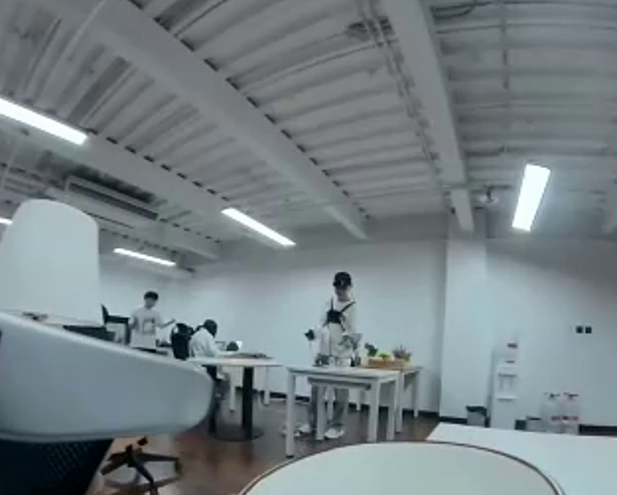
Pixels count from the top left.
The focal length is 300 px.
the depth at the surface at x=456, y=367? (in meters) Format: JSON Answer: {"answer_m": 3.05}
Check whether the distance from the camera to the surface at x=217, y=117 exceeds 5 m. Format: JSON Answer: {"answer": false}
depth of the surface at x=594, y=194
(in meters) Format: JSON Answer: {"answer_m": 2.54}
How far is the surface at x=594, y=194 to the surface at x=217, y=117? (in meters) Format: JSON Answer: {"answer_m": 3.88}
What is the depth value of the surface at x=403, y=150? (in meters) Format: JSON Answer: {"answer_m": 3.00}
More than 4.2 m between the camera and the surface at x=178, y=458? Format: JSON Answer: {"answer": false}
What's the distance between the surface at x=507, y=324 and the surface at x=456, y=367? (in meters) Format: JSON Answer: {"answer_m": 0.85}
How far into the scene is the surface at x=478, y=231, counting from the camera? (in meters) Format: JSON Answer: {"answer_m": 3.45}
